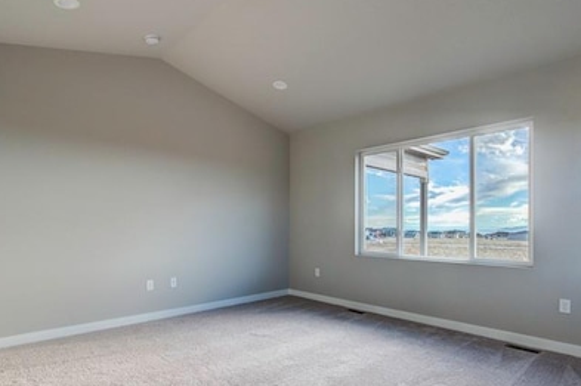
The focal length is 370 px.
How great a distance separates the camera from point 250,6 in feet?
11.7

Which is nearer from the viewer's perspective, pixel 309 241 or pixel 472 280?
pixel 472 280

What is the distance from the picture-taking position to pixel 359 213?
518 centimetres

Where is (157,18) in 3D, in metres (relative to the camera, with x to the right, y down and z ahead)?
(-1.28, -1.66, 3.75)

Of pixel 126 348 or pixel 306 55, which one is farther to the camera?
pixel 306 55

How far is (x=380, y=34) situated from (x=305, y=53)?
878 millimetres

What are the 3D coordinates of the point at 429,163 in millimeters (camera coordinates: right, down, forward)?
(1738, -348, 4588)

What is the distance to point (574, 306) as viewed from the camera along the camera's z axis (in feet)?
10.4

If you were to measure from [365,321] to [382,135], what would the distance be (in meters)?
2.41

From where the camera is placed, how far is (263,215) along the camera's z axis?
5809mm

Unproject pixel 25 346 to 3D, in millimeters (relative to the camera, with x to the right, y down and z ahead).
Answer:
(-2609, 1534, 3616)

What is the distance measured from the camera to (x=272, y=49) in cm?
417

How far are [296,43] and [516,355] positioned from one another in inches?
146

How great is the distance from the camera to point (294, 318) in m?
4.53

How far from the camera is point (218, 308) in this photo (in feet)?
16.6

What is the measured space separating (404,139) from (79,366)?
4194 millimetres

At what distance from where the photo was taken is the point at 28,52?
4.02 metres

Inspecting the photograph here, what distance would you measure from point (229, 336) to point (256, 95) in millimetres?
3202

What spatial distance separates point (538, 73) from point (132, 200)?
458cm

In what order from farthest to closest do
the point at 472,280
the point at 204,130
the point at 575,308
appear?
the point at 204,130 > the point at 472,280 > the point at 575,308

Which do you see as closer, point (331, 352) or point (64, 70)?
point (331, 352)

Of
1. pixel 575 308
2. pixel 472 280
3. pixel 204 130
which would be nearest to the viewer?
pixel 575 308

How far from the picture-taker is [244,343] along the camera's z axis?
3.61 meters
